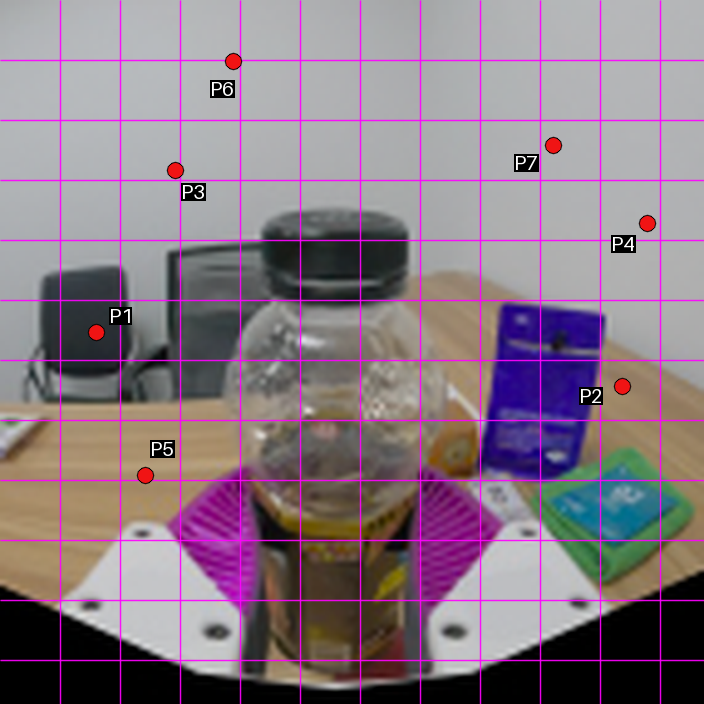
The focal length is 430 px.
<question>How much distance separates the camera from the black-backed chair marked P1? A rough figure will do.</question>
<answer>approx. 137 centimetres</answer>
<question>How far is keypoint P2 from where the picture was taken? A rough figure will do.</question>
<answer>approx. 65 centimetres</answer>
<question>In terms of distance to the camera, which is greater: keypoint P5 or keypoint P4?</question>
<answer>keypoint P4</answer>
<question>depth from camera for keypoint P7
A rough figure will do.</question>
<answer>approx. 95 centimetres</answer>
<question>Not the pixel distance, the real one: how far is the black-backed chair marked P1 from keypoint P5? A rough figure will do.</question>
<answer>approx. 114 centimetres</answer>
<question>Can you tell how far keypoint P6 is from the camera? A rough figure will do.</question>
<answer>approx. 137 centimetres</answer>
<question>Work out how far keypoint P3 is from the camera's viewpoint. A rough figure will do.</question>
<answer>approx. 148 centimetres</answer>
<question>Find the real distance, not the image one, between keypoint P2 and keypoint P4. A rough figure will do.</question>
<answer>approx. 36 centimetres</answer>
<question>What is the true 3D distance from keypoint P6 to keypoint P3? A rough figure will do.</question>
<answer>approx. 50 centimetres</answer>
